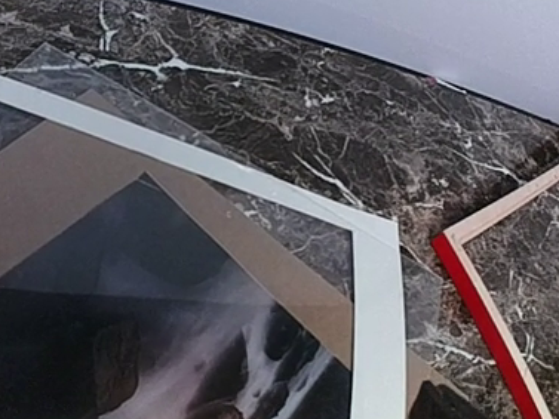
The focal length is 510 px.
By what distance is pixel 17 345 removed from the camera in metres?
0.256

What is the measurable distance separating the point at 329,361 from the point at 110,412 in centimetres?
15.8

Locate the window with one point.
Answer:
(30,230)

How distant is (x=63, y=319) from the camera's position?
0.913 ft

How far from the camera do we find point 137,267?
0.320 meters

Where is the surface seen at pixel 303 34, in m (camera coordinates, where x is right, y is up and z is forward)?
(0.032, 0.204, 0.576)

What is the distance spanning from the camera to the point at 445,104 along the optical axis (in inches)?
25.02

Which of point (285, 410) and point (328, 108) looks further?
point (328, 108)

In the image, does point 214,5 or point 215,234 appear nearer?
point 215,234

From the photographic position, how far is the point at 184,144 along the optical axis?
39.2 cm

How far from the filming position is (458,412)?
8.6cm

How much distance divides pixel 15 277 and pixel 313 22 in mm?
437

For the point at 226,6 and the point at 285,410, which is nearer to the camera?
the point at 285,410

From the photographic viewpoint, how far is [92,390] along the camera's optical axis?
0.873 ft

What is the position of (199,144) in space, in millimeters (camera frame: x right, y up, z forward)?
(-64, 52, 400)

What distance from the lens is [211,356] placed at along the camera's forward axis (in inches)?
12.36

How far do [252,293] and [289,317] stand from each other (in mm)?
32

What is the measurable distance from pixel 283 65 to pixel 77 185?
26.6cm
